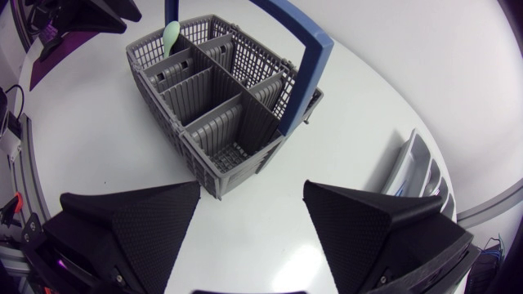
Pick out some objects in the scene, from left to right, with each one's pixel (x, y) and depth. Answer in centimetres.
- light green spoon: [171, 33], 20.8 cm
- gray plastic cutlery basket: [220, 96], 23.1 cm

